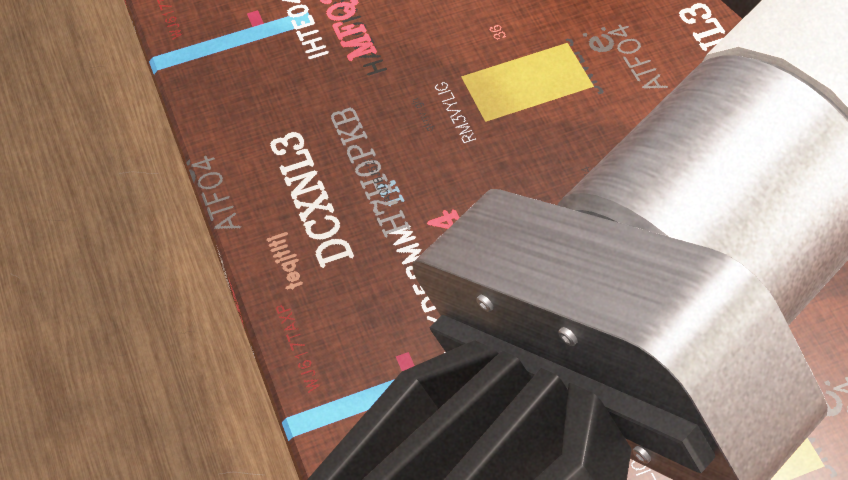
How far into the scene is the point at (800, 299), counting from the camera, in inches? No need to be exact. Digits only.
14
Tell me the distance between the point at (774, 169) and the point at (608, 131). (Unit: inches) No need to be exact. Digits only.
9
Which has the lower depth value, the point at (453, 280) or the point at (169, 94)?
point at (453, 280)
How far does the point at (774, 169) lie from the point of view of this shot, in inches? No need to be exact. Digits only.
13
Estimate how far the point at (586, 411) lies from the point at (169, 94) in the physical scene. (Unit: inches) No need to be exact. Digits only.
13
